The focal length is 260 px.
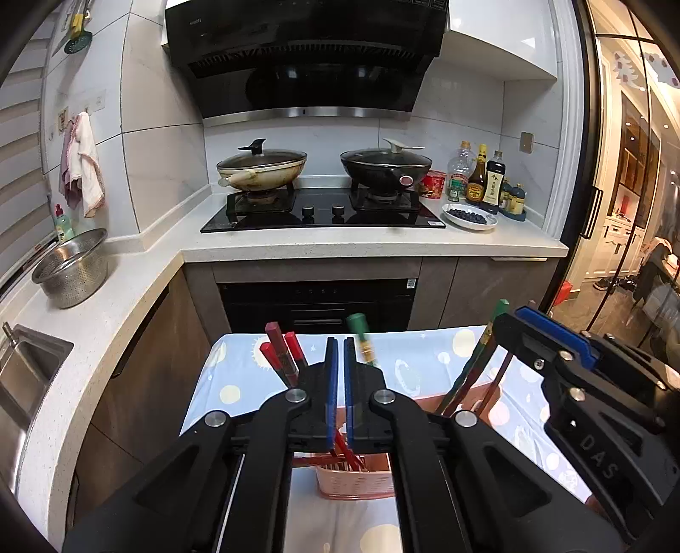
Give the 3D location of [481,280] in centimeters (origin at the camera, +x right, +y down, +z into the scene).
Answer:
(45.8, 1.6, 76.3)

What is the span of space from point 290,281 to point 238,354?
1.095 feet

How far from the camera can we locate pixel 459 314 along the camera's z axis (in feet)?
2.751

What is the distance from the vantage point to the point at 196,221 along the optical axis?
2.585ft

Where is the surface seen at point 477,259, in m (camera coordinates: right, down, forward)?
(0.415, -0.050, 0.717)

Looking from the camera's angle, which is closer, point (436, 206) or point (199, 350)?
point (199, 350)

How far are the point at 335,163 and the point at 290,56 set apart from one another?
0.524 m

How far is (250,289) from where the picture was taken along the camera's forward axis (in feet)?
2.366

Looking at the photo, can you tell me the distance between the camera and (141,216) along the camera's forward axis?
0.587 metres

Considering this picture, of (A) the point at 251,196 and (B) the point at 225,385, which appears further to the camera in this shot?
(A) the point at 251,196

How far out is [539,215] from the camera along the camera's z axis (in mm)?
848

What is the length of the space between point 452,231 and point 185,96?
110.1cm

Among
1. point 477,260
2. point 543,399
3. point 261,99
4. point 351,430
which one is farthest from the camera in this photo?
point 261,99

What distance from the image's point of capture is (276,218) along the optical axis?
0.776m

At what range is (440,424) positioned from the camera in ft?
0.227

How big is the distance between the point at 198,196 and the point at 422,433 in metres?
1.155

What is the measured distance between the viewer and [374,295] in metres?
0.766

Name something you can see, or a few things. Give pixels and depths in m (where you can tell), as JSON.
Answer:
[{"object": "pink slotted basket", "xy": [357, 480], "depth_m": 0.168}, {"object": "blurred green chopstick", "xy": [361, 340]}, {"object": "sink", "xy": [25, 374]}]
